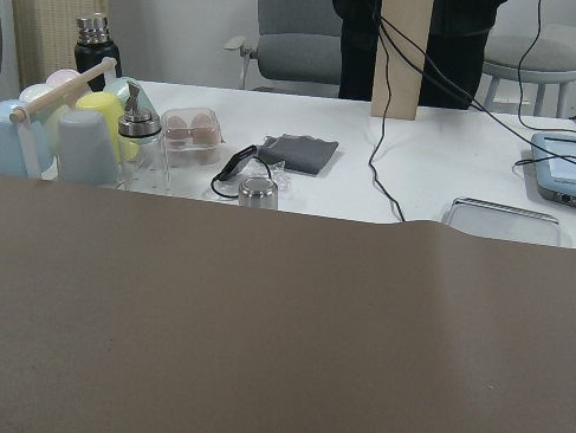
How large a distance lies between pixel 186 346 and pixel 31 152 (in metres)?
0.40

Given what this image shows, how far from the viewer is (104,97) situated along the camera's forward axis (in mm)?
750

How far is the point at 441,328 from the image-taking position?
45.7cm

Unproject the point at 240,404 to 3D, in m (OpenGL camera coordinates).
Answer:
(-0.034, -0.133, -0.385)

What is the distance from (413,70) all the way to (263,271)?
721 mm

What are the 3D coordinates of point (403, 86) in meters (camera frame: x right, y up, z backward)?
(0.231, 0.258, -1.114)

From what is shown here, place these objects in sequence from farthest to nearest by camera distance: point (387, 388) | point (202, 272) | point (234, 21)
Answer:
point (234, 21), point (202, 272), point (387, 388)

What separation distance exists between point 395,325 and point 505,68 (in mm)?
1434

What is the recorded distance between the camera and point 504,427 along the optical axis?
1.225ft

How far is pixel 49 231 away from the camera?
57.3 cm

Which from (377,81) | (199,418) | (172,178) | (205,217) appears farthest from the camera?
(377,81)

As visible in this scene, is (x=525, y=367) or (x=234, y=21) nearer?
(x=525, y=367)

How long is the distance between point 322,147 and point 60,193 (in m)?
0.48

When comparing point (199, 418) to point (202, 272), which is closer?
point (199, 418)

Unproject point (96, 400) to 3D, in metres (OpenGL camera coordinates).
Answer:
(-0.137, -0.131, -0.386)

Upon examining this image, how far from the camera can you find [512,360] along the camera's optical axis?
42.8 centimetres

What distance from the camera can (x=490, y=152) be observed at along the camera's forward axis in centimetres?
101.8

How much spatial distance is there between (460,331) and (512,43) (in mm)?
1622

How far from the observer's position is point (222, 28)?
2424 mm

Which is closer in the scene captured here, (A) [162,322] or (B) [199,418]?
(B) [199,418]

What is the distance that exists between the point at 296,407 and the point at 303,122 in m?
0.81

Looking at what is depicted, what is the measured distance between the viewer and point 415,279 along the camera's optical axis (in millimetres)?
514

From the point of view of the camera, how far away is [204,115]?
95.8cm
